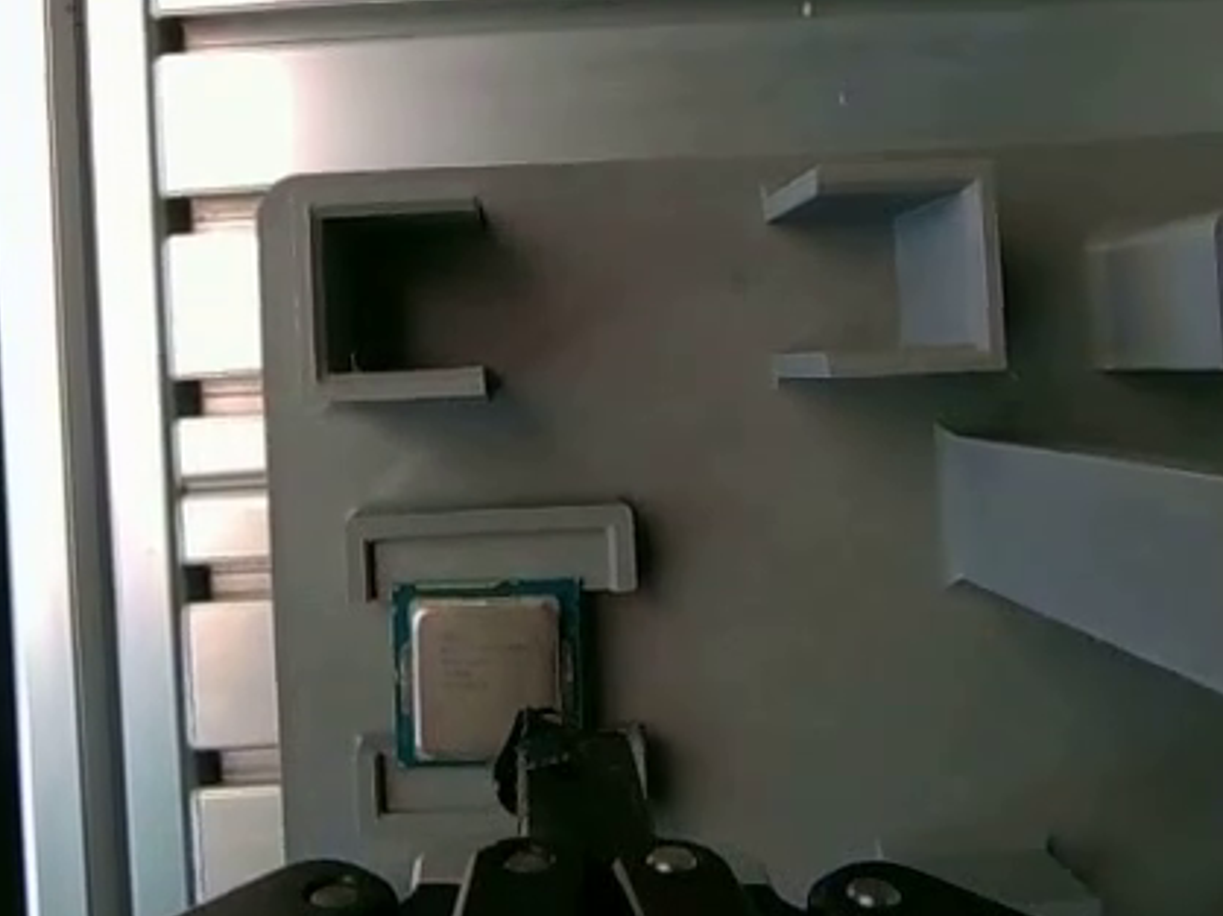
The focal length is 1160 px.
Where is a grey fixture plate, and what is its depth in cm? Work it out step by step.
Pixel: (838, 703)
Endpoints: (770, 160), (799, 888)
Apparent span = √((799 - 770)² + (888 - 160)²) = 729 px
Actual span ≈ 15.5 cm
Distance from the camera = focal length × actual span / apparent span = 1160 × 15.5 / 729 = 24.7 cm
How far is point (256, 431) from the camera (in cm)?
25.1
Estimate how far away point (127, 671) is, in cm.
25.0
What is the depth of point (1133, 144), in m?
0.249
